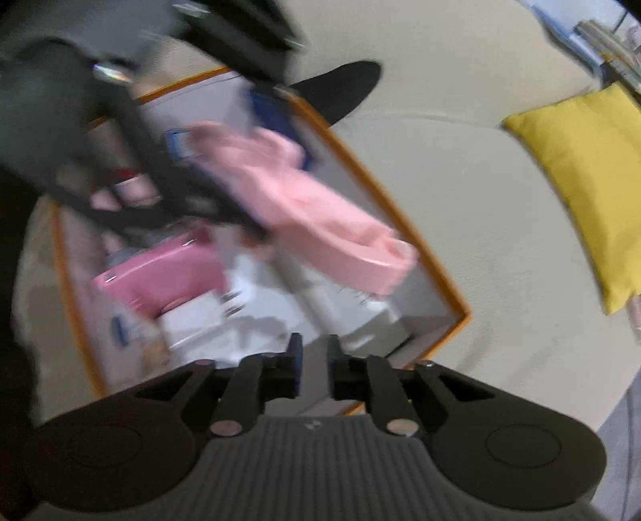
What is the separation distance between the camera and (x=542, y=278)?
13.85 inches

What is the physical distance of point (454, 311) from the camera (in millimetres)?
228

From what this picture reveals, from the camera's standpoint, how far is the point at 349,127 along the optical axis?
428 mm

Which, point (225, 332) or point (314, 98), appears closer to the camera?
point (225, 332)

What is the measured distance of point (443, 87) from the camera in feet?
1.331

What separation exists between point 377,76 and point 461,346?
39.4 centimetres

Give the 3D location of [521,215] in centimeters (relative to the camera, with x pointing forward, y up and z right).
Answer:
(39.3, 9.2, 32.5)

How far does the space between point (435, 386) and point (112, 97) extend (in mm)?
175

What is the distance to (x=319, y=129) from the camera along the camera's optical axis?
25.8 cm

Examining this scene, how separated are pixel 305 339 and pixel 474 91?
0.511 m

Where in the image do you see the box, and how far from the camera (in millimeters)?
[441,281], 230 millimeters

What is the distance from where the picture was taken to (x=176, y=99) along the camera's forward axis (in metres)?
0.240

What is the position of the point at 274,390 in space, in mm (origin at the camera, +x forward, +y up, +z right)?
(90, -38, -15)

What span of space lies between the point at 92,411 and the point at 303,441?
2.07 inches

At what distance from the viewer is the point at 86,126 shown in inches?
3.67

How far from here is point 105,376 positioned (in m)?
0.163

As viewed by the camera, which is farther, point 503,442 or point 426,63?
point 426,63

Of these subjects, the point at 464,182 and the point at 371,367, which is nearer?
the point at 371,367
